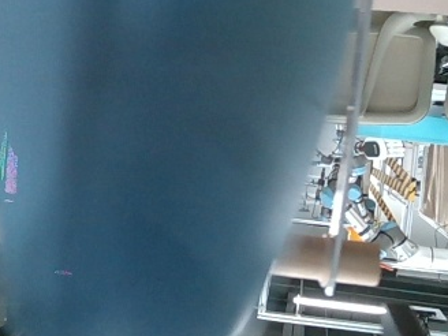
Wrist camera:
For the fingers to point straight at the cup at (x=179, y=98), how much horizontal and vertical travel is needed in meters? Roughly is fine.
0.00 meters left, 0.07 meters up
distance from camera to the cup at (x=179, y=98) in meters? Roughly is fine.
0.09 meters
